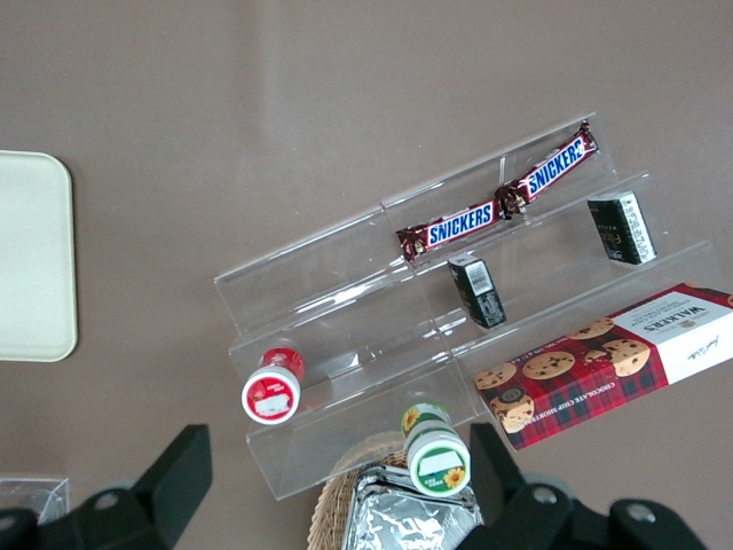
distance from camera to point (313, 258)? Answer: Close to 57.9 centimeters.
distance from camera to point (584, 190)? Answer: Close to 58.1 centimeters.
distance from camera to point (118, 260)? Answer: Close to 57.2 centimeters.
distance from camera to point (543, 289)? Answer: Close to 60.5 centimeters.
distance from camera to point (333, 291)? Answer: Close to 58.7 centimeters.
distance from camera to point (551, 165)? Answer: Close to 51.6 centimeters.
